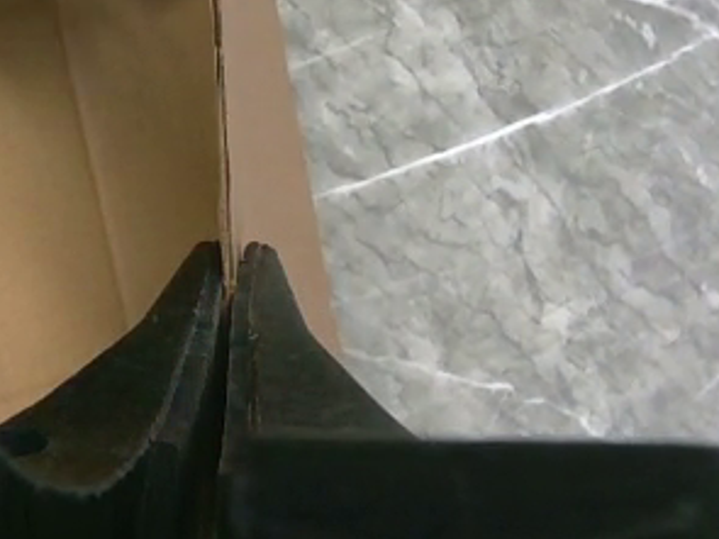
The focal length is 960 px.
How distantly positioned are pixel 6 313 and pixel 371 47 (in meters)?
0.132

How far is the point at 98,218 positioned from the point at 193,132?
0.118 ft

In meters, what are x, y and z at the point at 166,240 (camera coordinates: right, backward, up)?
(-0.055, -0.270, 0.008)

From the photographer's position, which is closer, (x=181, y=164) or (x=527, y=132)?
(x=181, y=164)

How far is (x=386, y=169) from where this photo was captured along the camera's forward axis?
0.299 metres

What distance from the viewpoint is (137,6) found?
25.0 cm

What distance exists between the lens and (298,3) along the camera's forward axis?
0.276 m

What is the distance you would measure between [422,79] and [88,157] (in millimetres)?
109

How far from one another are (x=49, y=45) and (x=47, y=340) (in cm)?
8.0

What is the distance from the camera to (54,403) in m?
0.085

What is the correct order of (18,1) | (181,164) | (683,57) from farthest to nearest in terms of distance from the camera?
(683,57)
(181,164)
(18,1)

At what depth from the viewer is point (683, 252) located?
36.8 centimetres

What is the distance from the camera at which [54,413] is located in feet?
0.271

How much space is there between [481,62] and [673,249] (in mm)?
110

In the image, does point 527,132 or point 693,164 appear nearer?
point 527,132

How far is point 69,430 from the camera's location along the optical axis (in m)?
0.078

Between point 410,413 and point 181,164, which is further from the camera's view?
point 410,413

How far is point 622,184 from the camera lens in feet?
1.144

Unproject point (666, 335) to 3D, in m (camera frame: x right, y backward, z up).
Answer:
(0.112, -0.369, -0.023)

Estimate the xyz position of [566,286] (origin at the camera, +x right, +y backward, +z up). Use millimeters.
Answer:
(71, -342, -5)

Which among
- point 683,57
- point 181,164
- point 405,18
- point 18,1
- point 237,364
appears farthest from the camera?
point 683,57

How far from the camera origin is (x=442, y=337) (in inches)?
12.54

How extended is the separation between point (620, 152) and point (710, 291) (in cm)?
7.1
